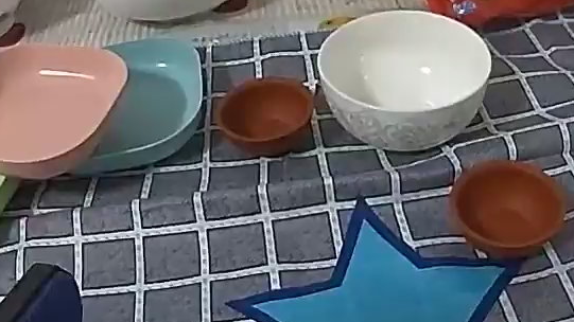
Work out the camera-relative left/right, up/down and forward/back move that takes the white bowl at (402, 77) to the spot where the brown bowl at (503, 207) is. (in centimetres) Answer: 6.0 centimetres to the right / 8.4 centimetres down / 9.2 centimetres back
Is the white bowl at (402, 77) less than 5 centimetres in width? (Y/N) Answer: N
